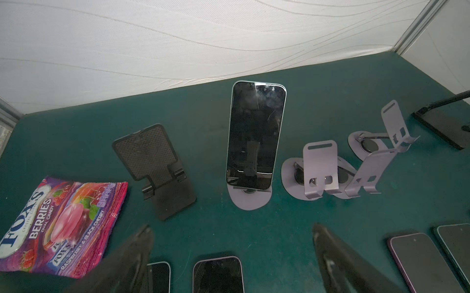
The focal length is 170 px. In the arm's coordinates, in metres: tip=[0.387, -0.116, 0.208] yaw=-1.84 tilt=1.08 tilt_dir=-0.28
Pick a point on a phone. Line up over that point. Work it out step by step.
Phone: pixel (258, 99)
Going straight down, the gripper lands at: (227, 255)
Error right in the picture: about 0.039 m
Error up in the picture: about 0.155 m
Picture right, in the arm's axes = (cos(yaw), sin(yaw)) = (cos(-1.84), sin(-1.84)) = (-0.266, -0.964)
Picture up, in the arm's axes = (-sin(yaw), cos(yaw)) = (0.964, -0.266)
Move = error right * picture right + error up * picture up = 0.039 * (-0.266, -0.964) + 0.155 * (0.964, -0.266) = (0.139, -0.079) m
Goal = tip + move = (0.387, -0.116) + (0.139, -0.079) = (0.526, -0.195) m
Distance to move = sqrt(0.139^2 + (-0.079)^2) = 0.160 m
Lined up already (within 0.02 m)? 0.160 >= 0.02, so no
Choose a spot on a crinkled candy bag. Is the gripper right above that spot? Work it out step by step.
Crinkled candy bag: pixel (54, 241)
Going straight down, the gripper lands at: (227, 255)
Error right in the picture: about -0.254 m
Error up in the picture: about 0.017 m
Picture right, in the arm's axes = (cos(yaw), sin(yaw)) = (cos(-1.84), sin(-1.84)) = (-0.266, -0.964)
Picture up, in the arm's axes = (-sin(yaw), cos(yaw)) = (0.964, -0.266)
Move = error right * picture right + error up * picture up = -0.254 * (-0.266, -0.964) + 0.017 * (0.964, -0.266) = (0.084, 0.240) m
Goal = tip + move = (0.387, -0.116) + (0.084, 0.240) = (0.471, 0.124) m
Distance to move = sqrt(0.084^2 + 0.240^2) = 0.254 m
Lined up (within 0.02 m)? 0.254 >= 0.02, so no
